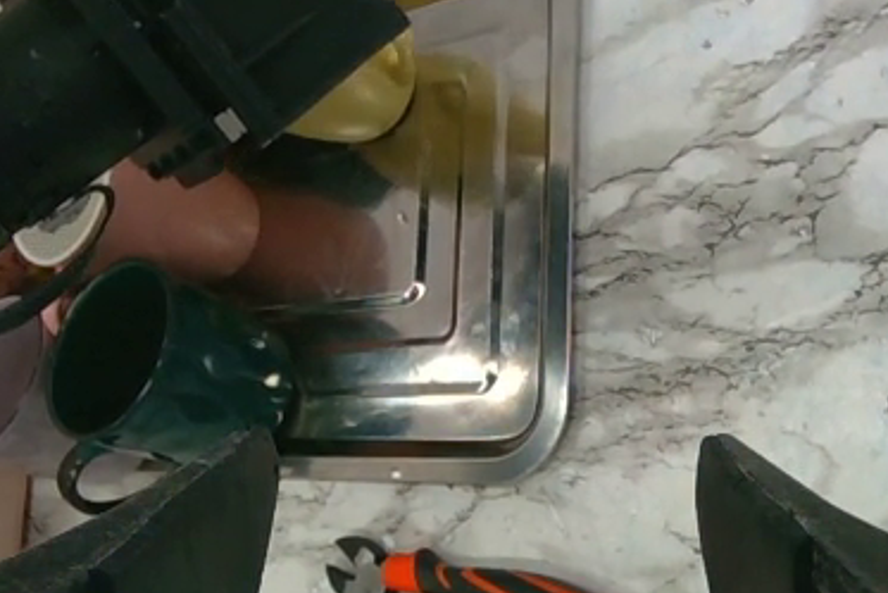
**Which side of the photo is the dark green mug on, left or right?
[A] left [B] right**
[A]

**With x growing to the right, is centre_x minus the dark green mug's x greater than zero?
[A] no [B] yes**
[B]

